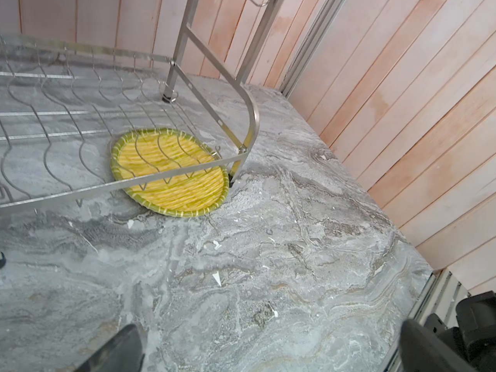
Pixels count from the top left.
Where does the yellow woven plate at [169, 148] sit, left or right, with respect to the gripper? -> Left
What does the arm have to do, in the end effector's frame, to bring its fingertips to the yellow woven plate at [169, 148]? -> Left: 16.2 cm; down: 5.4 cm; forward: 36.0 cm
